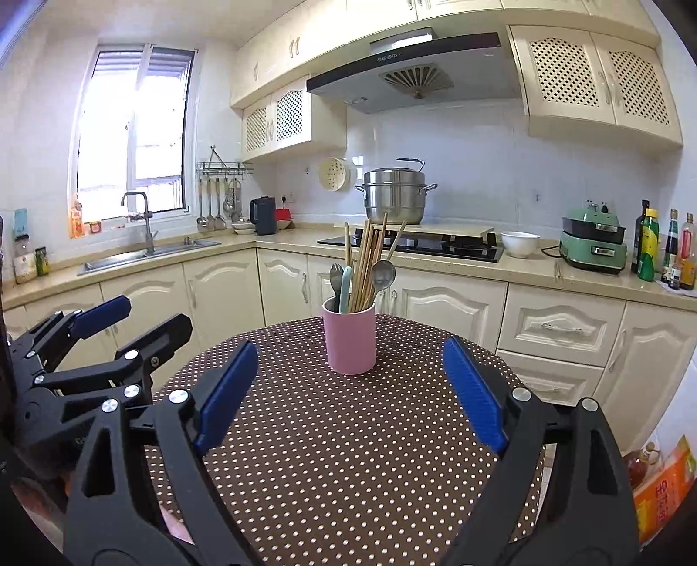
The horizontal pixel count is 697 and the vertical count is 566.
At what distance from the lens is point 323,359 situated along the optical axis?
1.485 feet

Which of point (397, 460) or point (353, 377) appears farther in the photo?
point (353, 377)

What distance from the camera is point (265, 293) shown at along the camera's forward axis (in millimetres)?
1443

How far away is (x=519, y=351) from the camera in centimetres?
69.5

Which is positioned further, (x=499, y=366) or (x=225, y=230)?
(x=225, y=230)

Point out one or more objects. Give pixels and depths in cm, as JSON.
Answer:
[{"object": "fork", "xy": [336, 278], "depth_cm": 44.7}]

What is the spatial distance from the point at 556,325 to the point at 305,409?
2.387 feet

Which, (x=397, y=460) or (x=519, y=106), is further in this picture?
(x=519, y=106)

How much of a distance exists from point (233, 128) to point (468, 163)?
1.64 m

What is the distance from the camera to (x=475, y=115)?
1.10 m

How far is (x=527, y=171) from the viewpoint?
101.5cm

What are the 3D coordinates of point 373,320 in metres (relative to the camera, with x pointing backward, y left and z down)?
(-0.408, -0.035, 0.080)

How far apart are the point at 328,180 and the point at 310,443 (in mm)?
1639

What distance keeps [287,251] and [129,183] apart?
4.026ft

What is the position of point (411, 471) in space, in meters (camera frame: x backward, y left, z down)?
(-0.218, -0.063, 0.214)

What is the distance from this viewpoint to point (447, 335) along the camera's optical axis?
0.51 m

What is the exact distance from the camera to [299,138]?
1.42 m

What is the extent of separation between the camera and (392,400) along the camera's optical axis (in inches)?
13.44
